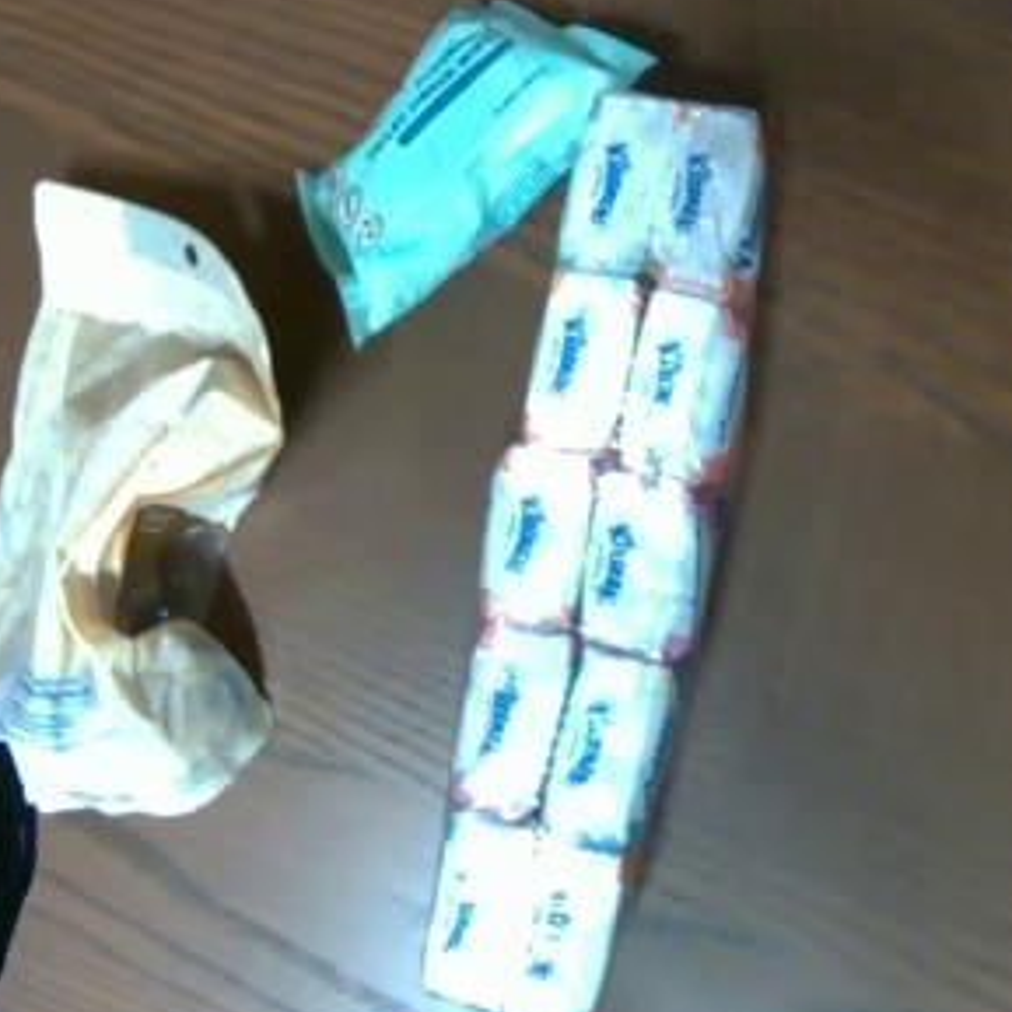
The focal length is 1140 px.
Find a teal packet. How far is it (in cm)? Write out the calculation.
Location: (470, 145)
Edge pixels: (336, 274), (572, 26)
Span in the image = √((572 − 336)² + (274 − 26)²) = 342 px
Physical span ≈ 11.4 cm
Depth = focal length × physical span / span in the image = 1140 × 11.4 / 342 = 38.0 cm
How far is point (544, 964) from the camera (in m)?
0.317
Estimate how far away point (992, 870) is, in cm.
37.6
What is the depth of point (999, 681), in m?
0.381
